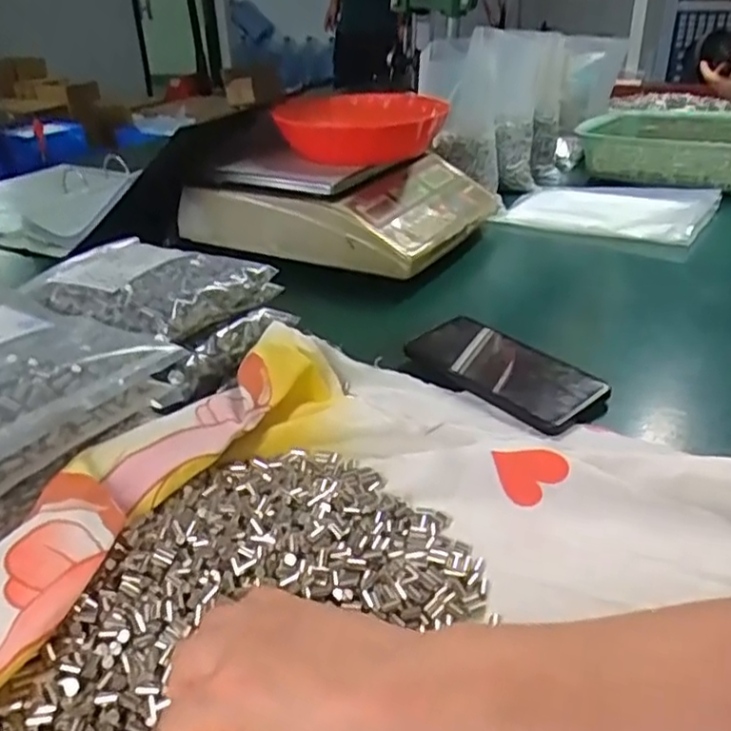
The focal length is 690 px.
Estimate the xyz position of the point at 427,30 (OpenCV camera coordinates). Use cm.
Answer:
(13.6, -72.8, 150.8)

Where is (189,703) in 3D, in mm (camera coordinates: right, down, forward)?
(-66, 127, 259)

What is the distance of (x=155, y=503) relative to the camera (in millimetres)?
432

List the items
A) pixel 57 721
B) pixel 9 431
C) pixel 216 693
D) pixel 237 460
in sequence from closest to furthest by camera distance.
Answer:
pixel 216 693 < pixel 57 721 < pixel 9 431 < pixel 237 460

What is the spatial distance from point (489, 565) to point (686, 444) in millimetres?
193

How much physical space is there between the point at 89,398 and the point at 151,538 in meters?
0.090

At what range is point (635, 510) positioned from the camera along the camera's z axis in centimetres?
41.6

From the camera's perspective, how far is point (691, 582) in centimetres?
37.3

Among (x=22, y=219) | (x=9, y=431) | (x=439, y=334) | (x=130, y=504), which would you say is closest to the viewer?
(x=9, y=431)

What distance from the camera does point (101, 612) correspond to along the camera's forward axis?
35.5cm

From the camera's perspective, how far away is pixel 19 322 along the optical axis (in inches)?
17.58

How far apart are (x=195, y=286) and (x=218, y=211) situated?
311mm

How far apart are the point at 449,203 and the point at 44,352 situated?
1.810 ft

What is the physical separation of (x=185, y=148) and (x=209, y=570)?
589 mm

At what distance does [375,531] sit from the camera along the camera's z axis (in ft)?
1.326

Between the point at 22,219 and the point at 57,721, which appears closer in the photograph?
the point at 57,721

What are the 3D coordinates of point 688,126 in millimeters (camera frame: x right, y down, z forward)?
(501, -371, 1075)

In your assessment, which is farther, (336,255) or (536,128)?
(536,128)

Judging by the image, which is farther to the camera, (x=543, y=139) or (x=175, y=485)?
(x=543, y=139)

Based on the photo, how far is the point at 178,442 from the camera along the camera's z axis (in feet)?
1.478

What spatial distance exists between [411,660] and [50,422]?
0.838ft

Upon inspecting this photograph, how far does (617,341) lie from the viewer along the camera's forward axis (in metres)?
0.636

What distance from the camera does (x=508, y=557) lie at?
397mm
